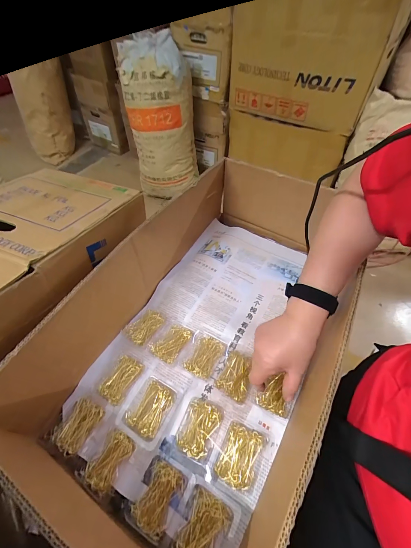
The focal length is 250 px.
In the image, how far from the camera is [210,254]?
59.6 centimetres

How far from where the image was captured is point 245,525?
323 mm

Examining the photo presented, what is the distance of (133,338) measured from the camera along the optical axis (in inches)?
18.35

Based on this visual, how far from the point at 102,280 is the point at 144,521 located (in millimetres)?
322

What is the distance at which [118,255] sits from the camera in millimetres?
394

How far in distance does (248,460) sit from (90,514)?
20.6cm

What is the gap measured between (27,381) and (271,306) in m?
0.416

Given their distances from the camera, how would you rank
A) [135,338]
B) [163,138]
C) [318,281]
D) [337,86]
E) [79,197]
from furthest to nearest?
1. [163,138]
2. [337,86]
3. [79,197]
4. [135,338]
5. [318,281]

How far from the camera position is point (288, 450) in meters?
0.355

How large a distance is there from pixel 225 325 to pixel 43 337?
0.296m

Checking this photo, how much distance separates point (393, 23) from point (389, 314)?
1095mm

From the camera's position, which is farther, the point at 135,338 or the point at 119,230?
the point at 119,230

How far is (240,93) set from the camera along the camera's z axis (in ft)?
4.266

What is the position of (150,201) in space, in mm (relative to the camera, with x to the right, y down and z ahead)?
(-367, -484, 1694)

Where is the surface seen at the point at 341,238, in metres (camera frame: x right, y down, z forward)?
(0.173, -0.045, 0.322)

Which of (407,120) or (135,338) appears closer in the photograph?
(135,338)

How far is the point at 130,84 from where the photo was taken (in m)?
1.249

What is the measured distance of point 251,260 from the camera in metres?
0.589

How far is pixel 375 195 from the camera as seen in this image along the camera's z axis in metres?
0.273

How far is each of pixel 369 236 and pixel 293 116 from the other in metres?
1.192

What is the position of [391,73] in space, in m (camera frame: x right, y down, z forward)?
(0.877, -0.943, 1.193)

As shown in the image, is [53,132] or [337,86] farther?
[53,132]

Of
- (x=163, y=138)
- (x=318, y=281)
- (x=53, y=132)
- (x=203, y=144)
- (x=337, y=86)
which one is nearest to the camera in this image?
(x=318, y=281)
